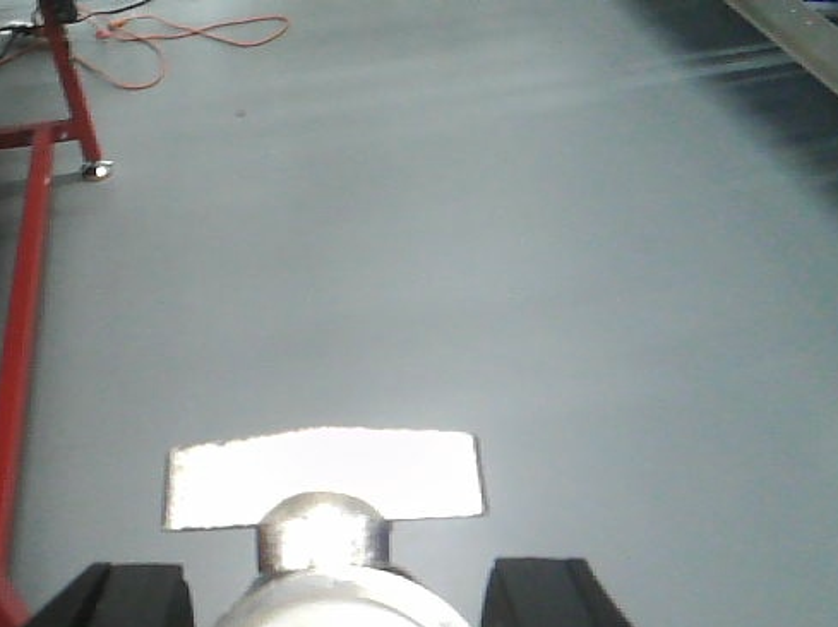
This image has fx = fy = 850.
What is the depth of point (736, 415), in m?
1.47
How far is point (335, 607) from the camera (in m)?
0.12
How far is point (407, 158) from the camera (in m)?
2.04
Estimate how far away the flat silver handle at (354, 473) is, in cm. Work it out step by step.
True size ≈ 9.2 cm
Edges: (166, 483), (479, 468)
Size in pixels = √((479 - 166)² + (483 - 468)²) = 313 px
Depth = focal length · true size / size in pixels = 850 · 9.2 / 313 = 25.0 cm
